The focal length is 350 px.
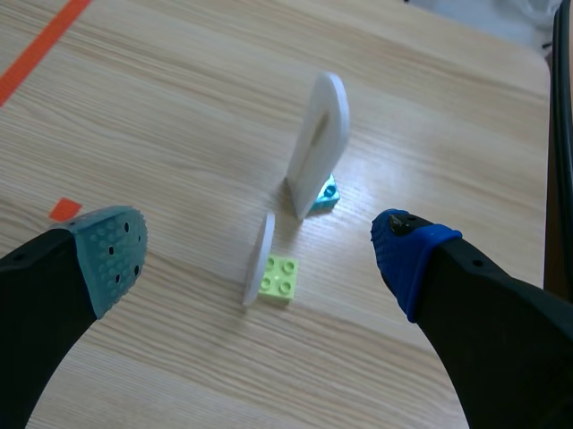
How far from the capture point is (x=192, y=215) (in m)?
0.315

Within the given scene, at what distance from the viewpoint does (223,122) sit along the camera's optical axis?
0.353 meters

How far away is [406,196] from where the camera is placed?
352 mm

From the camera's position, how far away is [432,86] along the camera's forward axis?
409mm

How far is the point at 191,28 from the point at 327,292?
32.4cm

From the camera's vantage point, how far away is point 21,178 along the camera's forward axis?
0.303 meters

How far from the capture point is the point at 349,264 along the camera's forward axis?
319 mm

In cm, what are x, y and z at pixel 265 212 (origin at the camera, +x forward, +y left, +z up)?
(32.5, 2.5, 0.1)

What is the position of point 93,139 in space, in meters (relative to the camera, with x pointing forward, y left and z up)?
(0.326, 0.186, 0.069)

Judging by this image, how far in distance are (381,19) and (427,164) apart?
0.207 m

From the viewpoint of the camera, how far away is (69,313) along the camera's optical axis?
92 millimetres

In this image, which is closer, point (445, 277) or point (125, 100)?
point (445, 277)

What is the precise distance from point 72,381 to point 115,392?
1.29 inches

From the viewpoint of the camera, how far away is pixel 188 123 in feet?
1.137

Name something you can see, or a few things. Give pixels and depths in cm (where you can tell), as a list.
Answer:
- tall leaf card [318,147]: 25.2 cm
- small leaf card [260,259]
- lime block [279,276]: 29.6 cm
- teal block [327,191]

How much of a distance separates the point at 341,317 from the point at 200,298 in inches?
4.73

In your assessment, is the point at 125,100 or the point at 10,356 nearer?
the point at 10,356

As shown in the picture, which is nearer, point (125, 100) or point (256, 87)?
point (125, 100)
